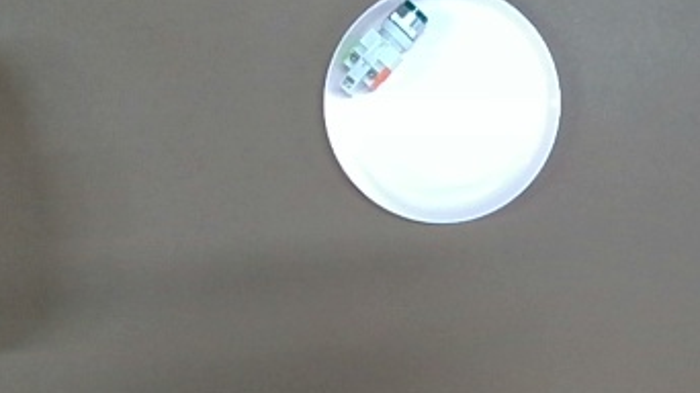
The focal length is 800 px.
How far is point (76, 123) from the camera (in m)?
0.642
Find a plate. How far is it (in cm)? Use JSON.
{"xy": [451, 140], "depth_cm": 63.6}
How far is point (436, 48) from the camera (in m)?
0.625
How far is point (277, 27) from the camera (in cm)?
62.7
